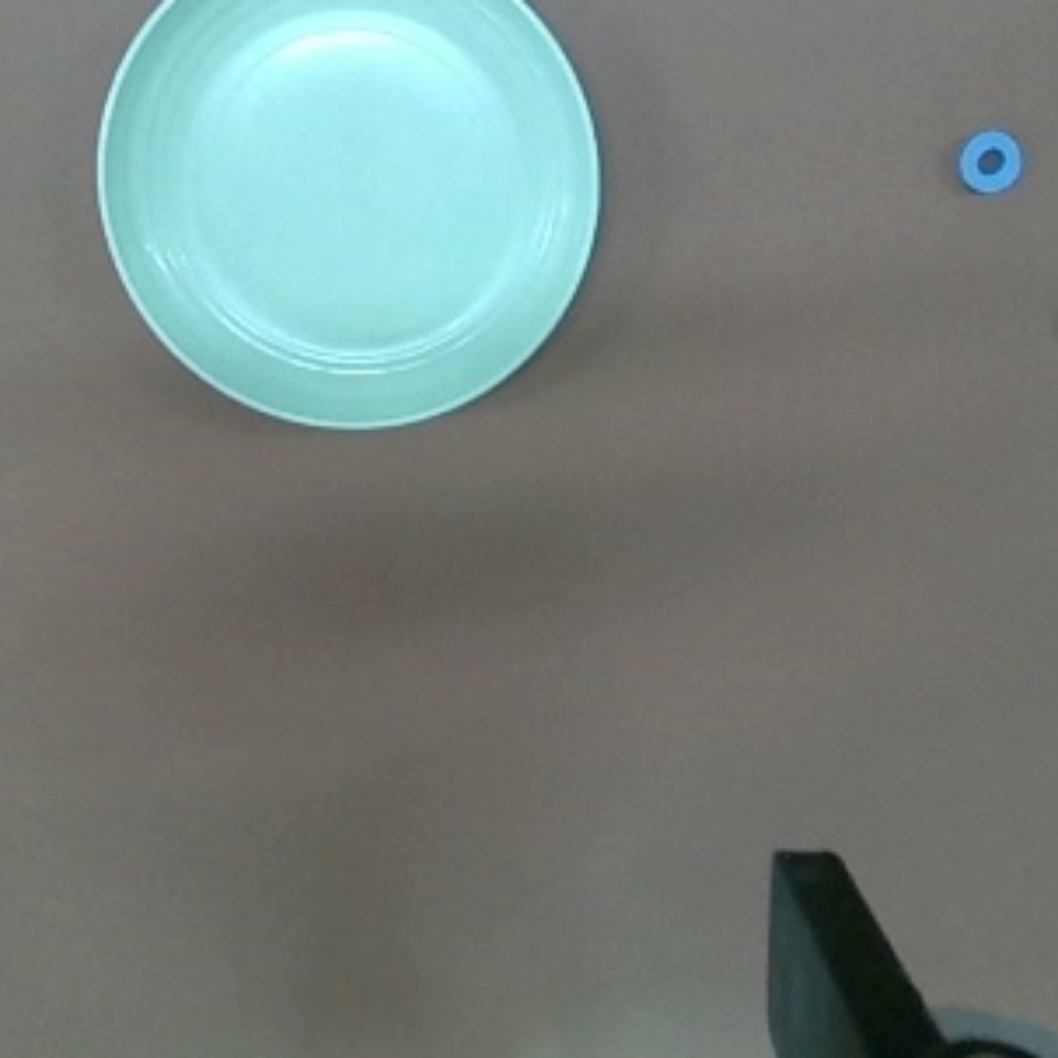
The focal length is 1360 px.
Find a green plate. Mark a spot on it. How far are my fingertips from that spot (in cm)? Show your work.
Where the fingertips would meet: pixel (376, 883), depth ~ 16.4 cm
Green plate: pixel (347, 127), depth ~ 54.6 cm
Forward = object depth - fingertip depth = 54.6 - 16.4 = 38.2 cm
Right of the fingertips ~ -3.6 cm
Down from the fingertips ~ -16.1 cm
Distance = sqrt(forward**2 + right**2 + down**2) = sqrt(38.2**2 + (-3.6)**2 + (-16.1)**2) = 41.6 cm
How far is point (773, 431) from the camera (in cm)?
58.1
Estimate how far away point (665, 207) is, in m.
0.558
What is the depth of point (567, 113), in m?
0.526
